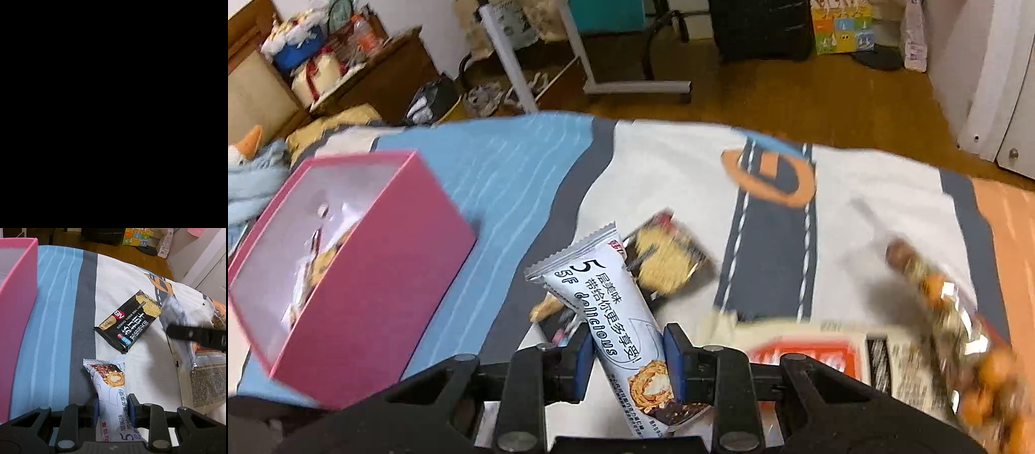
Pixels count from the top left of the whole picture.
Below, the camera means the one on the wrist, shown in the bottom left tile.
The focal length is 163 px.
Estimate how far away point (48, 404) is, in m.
0.17
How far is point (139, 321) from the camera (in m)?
0.23
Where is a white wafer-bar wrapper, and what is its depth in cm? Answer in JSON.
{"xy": [110, 386], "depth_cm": 15.0}
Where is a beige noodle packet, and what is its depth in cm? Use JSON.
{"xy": [217, 381], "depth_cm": 21.0}
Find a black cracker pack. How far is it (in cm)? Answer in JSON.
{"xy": [130, 321], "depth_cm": 23.0}
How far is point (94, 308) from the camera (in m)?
0.24
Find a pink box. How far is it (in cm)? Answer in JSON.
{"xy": [2, 347], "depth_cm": 12.6}
